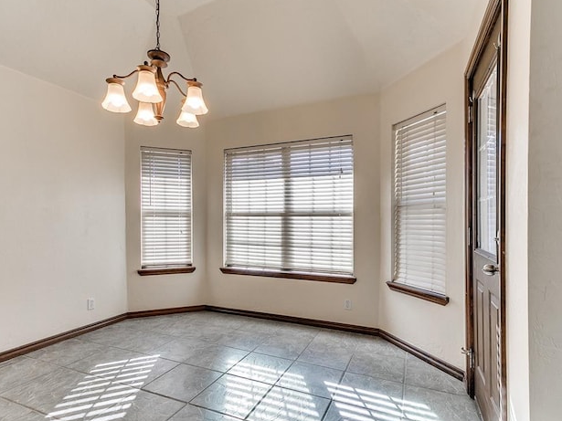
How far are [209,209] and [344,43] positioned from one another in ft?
8.08

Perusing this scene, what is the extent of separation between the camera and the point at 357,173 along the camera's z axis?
3088 millimetres

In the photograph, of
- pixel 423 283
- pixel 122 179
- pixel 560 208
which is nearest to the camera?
pixel 560 208

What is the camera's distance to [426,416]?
178cm

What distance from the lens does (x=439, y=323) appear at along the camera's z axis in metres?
2.33

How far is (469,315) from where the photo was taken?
1978 millimetres

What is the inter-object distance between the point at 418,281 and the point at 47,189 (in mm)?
3618

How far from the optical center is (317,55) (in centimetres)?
288

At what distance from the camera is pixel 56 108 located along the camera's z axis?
2.93m

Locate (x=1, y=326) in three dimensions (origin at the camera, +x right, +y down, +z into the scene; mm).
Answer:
(-2421, 1005, 2528)

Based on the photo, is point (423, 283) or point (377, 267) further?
point (377, 267)

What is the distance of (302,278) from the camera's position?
3.34m

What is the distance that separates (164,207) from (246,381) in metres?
2.39

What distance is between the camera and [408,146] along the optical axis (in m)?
2.71

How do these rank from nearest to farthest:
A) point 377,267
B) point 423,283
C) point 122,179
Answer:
point 423,283 → point 377,267 → point 122,179

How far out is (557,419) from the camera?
0.90 meters

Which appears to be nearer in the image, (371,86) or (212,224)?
(371,86)

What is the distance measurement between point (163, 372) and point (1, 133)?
2.46 m

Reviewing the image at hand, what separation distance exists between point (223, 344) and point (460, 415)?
6.47 ft

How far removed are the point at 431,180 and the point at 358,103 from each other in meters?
1.17

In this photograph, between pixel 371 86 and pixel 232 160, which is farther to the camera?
pixel 232 160

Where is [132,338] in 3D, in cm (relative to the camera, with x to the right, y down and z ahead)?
(-152, 131, 298)

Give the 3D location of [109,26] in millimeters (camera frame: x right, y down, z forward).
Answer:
(-1593, -1712, 2717)
